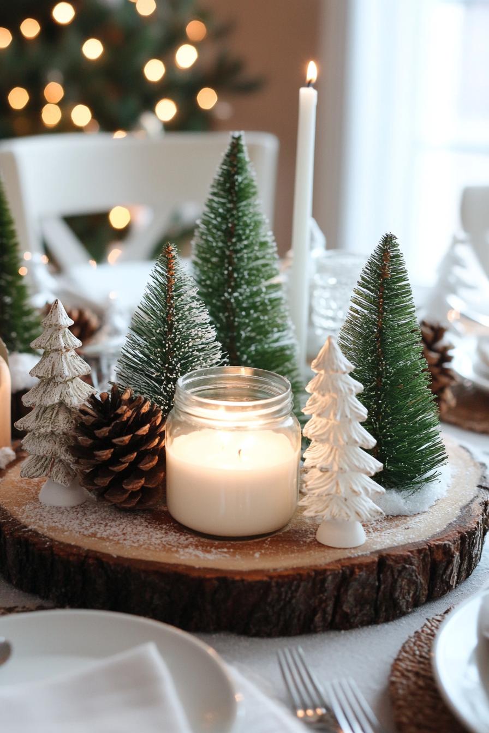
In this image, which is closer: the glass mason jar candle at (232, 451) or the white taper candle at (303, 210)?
The glass mason jar candle
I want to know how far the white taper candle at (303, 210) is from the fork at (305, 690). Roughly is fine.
About 347 mm
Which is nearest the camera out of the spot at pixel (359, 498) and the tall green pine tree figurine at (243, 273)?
The spot at pixel (359, 498)
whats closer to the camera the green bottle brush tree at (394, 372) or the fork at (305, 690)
The fork
